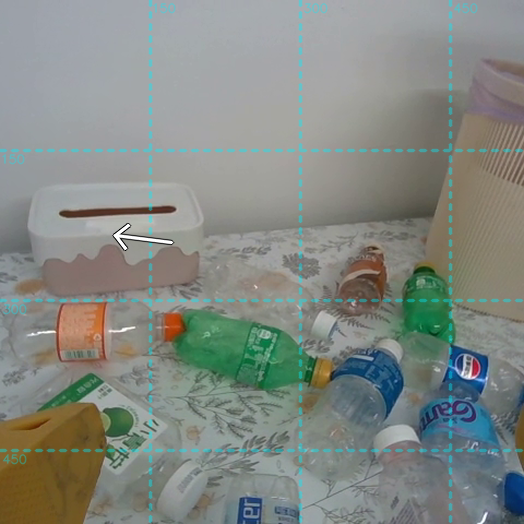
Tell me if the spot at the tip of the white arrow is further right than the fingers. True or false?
False.

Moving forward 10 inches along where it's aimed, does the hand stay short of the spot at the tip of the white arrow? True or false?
True.

